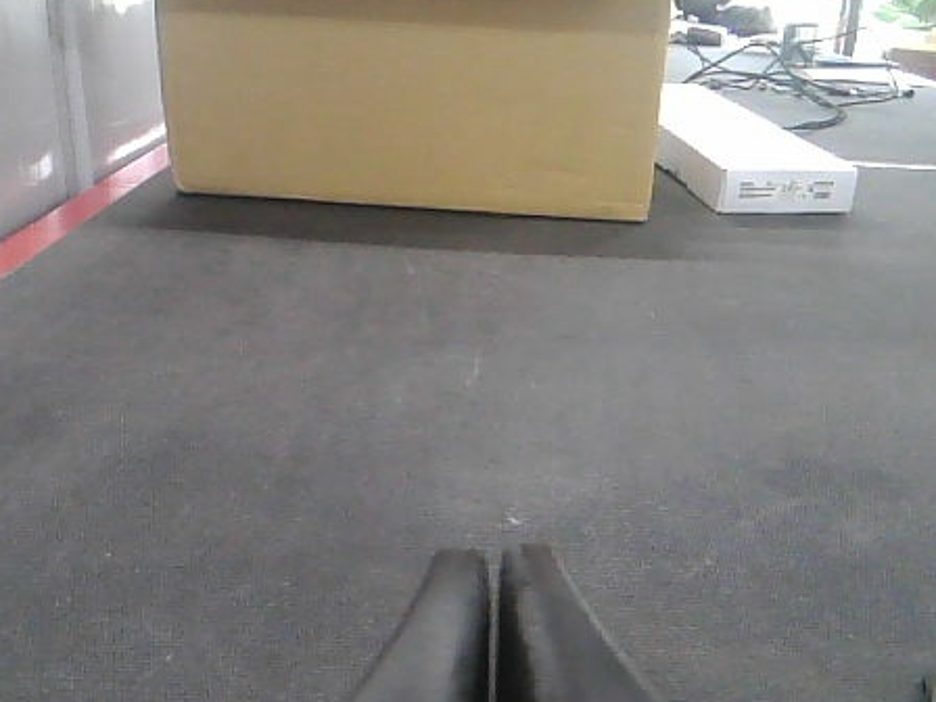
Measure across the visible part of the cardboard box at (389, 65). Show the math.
Actual size ≈ 44.7 cm
Edge pixels: (160, 52), (659, 81)
Size in pixels = √((659 − 160)² + (81 − 52)²) = 500 px
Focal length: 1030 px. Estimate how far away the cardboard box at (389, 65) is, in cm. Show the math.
Distance = focal length × actual size ÷ size in pixels = 1030 × 44.7 ÷ 500 = 92.1 cm
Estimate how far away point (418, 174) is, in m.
0.967
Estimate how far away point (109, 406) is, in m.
0.565
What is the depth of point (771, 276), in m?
0.843
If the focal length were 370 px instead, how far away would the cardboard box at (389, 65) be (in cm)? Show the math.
Distance = focal length × actual size ÷ size in pixels = 370 × 44.7 ÷ 500 = 33.1 cm
